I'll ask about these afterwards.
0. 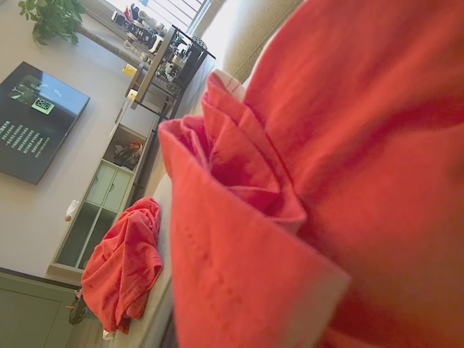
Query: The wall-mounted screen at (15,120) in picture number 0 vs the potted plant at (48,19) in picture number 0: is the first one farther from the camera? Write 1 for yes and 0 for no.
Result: 0
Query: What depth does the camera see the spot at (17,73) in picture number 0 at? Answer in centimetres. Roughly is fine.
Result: around 234 cm
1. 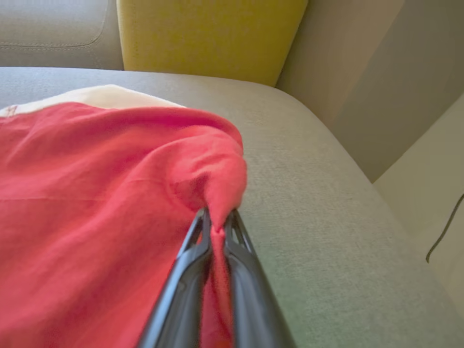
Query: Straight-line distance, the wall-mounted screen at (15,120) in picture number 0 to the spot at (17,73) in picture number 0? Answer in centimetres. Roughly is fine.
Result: around 60 cm
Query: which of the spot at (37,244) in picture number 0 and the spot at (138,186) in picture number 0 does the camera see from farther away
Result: the spot at (138,186) in picture number 0
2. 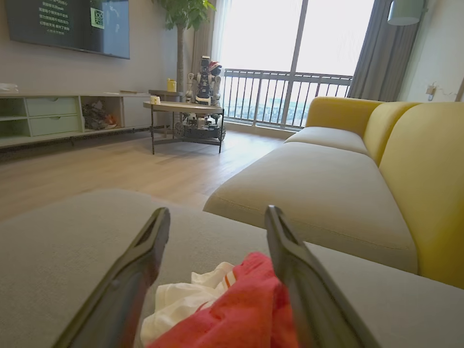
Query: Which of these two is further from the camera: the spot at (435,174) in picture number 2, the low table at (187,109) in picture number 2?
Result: the low table at (187,109) in picture number 2
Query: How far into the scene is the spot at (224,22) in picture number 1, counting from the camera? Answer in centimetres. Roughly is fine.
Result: around 39 cm
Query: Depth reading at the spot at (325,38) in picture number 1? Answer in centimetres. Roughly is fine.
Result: around 42 cm
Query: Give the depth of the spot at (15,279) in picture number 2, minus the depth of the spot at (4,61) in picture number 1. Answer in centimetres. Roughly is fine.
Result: -11 cm
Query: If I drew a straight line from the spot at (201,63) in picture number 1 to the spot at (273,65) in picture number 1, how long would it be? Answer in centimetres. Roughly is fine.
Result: around 13 cm
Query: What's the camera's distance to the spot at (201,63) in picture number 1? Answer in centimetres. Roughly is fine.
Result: around 43 cm
